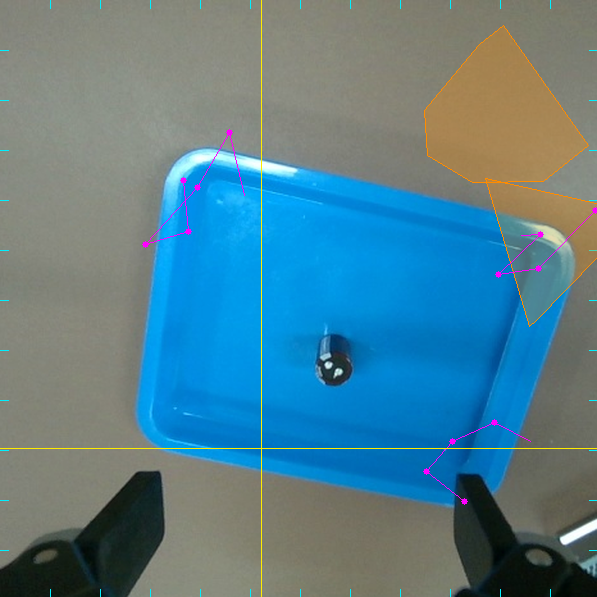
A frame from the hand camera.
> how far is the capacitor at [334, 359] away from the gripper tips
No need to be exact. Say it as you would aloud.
two hundred thirty-five millimetres
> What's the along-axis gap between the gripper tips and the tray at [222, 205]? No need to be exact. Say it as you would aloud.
two hundred sixty millimetres
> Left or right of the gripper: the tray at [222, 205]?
left
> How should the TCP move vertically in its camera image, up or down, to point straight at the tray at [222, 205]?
up
